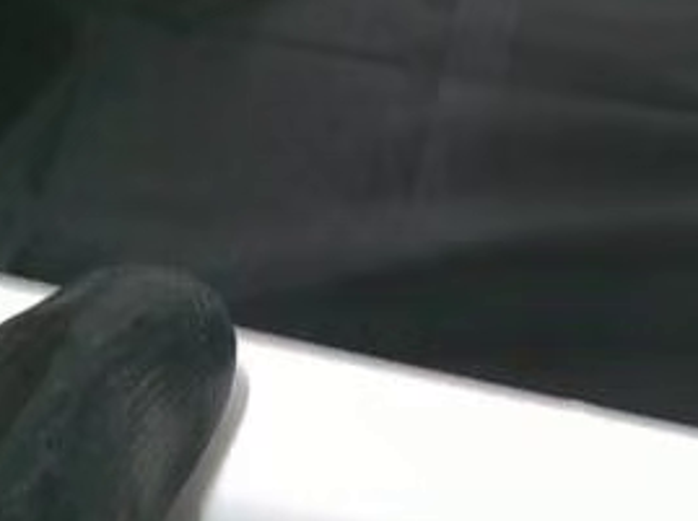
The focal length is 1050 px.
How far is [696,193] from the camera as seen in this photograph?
0.226 m

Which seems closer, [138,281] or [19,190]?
[138,281]

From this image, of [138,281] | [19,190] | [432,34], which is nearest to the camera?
[138,281]

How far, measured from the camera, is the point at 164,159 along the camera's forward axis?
0.202m

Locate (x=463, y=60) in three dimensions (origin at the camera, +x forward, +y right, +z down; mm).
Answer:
(275, 30, -53)

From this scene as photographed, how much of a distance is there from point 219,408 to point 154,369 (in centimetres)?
1.7

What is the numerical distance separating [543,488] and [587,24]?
241 millimetres

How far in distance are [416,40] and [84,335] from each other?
0.218 m

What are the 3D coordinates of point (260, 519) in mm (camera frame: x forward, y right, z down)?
(101, -8, 24)

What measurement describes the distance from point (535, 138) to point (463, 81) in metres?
0.034

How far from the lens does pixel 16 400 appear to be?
70mm

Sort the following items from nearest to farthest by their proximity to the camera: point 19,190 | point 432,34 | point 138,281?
point 138,281 → point 19,190 → point 432,34

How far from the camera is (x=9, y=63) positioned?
22.9cm

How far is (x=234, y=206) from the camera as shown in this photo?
19.2 centimetres

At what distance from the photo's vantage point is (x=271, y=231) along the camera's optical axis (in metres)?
0.186

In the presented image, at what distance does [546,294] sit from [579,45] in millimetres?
141

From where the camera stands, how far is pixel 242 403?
0.347 feet

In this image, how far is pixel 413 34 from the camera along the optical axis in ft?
0.941

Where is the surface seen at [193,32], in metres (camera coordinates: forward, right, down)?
(0.261, -0.038, -0.057)

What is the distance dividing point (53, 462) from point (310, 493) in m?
0.039

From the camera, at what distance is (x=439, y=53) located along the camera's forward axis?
27.8cm
